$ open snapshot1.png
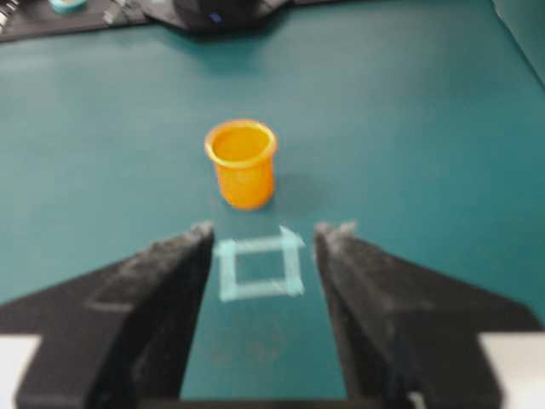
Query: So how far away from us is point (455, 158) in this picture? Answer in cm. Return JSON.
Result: {"estimate_cm": 53.1}
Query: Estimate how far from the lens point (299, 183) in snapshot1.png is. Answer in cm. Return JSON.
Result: {"estimate_cm": 52.3}
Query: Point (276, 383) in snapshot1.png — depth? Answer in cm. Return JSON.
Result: {"estimate_cm": 38.6}
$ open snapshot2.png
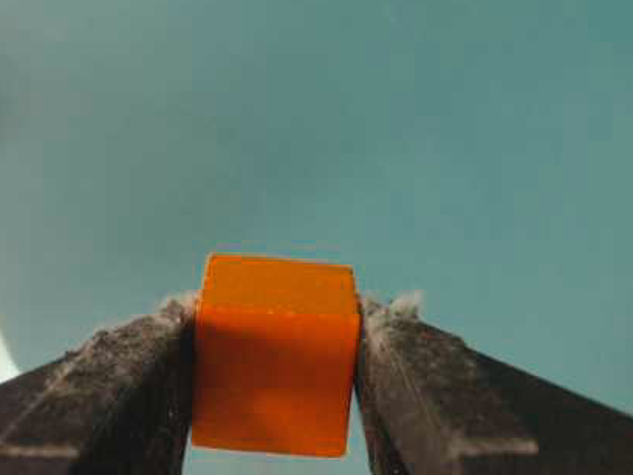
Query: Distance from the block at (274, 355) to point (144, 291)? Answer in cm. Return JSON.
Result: {"estimate_cm": 20.4}
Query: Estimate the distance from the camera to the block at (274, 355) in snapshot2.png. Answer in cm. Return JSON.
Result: {"estimate_cm": 14.0}
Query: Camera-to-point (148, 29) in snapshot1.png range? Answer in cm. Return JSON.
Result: {"estimate_cm": 74.6}
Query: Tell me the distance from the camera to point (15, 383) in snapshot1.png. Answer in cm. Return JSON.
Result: {"estimate_cm": 7.8}
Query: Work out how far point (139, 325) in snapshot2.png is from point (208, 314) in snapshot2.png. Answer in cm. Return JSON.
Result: {"estimate_cm": 1.0}
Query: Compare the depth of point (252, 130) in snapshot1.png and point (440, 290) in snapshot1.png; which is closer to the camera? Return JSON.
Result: {"estimate": "point (440, 290) in snapshot1.png"}
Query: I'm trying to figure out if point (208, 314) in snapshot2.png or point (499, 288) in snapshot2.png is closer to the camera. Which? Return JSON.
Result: {"estimate": "point (208, 314) in snapshot2.png"}
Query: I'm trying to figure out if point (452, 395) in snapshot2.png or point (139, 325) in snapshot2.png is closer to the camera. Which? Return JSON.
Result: {"estimate": "point (452, 395) in snapshot2.png"}
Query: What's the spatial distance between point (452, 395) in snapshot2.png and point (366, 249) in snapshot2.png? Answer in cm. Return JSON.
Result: {"estimate_cm": 23.4}
